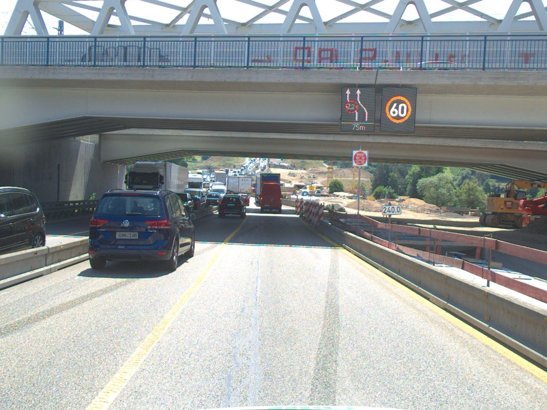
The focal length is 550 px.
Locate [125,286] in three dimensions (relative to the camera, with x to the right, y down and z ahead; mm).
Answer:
(-2590, 1349, 9691)

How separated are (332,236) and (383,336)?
1572 cm

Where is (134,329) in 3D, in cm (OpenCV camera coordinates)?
(-163, 140, 650)

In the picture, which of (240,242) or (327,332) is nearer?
(327,332)

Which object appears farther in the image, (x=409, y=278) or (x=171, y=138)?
(x=171, y=138)

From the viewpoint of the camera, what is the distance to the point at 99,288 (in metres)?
9.43

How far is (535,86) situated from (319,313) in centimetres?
1678

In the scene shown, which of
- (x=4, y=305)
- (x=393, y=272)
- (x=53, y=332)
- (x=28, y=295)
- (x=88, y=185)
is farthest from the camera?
(x=88, y=185)

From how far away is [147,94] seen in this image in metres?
25.3

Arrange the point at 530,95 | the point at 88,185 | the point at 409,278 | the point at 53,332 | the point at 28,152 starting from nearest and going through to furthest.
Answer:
the point at 53,332
the point at 409,278
the point at 530,95
the point at 28,152
the point at 88,185

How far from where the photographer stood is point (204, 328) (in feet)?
22.3

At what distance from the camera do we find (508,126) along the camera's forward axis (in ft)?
71.1

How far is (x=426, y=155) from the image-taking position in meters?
51.5

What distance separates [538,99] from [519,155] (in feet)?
99.7

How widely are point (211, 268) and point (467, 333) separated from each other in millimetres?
6681

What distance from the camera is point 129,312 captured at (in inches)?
298

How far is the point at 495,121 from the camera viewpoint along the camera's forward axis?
70.5 ft

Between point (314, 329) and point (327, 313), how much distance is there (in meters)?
0.97

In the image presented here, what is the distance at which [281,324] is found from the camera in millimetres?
6923

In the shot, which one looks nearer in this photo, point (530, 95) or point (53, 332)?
point (53, 332)

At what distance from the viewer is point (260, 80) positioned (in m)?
22.5

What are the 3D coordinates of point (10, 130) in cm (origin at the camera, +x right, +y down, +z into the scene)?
(-1270, -342, 2684)

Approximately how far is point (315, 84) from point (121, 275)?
45.5 ft
